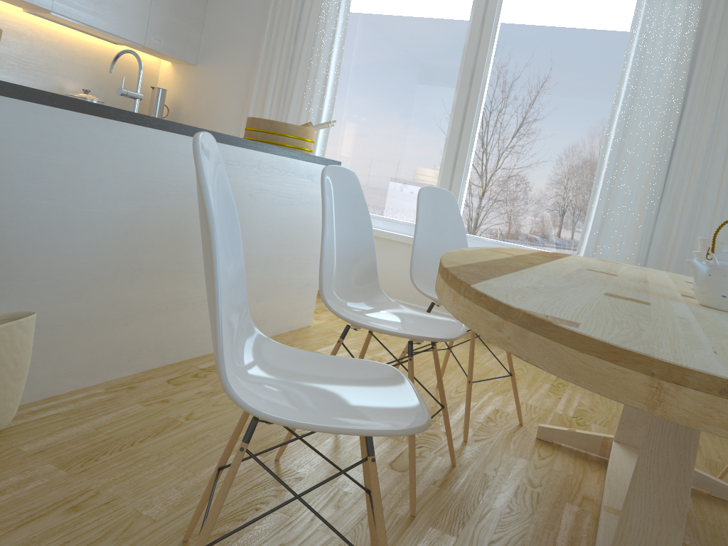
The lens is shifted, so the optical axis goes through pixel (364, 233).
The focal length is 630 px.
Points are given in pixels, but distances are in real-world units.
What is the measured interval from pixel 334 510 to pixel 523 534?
1.72 ft

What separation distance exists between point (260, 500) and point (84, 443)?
1.77 feet

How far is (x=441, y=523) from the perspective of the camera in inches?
66.9

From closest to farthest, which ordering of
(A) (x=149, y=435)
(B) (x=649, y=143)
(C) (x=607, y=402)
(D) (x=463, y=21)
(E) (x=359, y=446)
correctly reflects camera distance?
(A) (x=149, y=435)
(E) (x=359, y=446)
(C) (x=607, y=402)
(B) (x=649, y=143)
(D) (x=463, y=21)

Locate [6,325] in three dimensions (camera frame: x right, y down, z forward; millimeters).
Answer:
(-951, 246, 1671)

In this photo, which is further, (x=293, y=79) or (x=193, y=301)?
(x=293, y=79)

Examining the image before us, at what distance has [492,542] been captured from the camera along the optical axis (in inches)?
64.9

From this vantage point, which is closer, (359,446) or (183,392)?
(359,446)

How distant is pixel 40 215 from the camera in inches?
73.0

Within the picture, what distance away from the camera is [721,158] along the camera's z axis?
362 cm

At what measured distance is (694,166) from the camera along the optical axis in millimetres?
3664

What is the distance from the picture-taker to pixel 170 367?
2.50 meters

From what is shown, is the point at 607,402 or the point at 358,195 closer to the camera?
the point at 358,195

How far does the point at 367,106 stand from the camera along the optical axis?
469 cm

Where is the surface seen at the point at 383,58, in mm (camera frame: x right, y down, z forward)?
(144, -1290, 4646)

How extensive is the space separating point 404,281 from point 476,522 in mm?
2772

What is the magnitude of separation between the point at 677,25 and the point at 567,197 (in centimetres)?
118

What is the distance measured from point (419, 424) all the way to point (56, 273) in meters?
1.38

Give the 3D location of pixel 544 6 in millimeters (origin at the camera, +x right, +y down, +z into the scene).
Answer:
(1196, -1504, 4177)

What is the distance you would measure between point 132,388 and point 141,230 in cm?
56

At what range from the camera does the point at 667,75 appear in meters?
3.72

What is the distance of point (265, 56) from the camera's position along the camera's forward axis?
4887mm

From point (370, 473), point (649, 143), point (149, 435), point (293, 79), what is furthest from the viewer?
point (293, 79)
